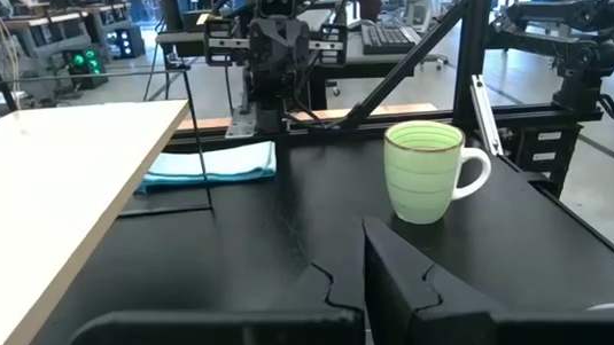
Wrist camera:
Is the green mug at <422, 172> less than 70 centimeters from the camera? Yes.
The surface at <328, 38> and the green mug at <422, 172>: distance in centimetres? Roughly is fine. Just the number. 23
depth of the surface at <53, 93>
Give it in centimetres. Roughly is fine. Just the number. 397
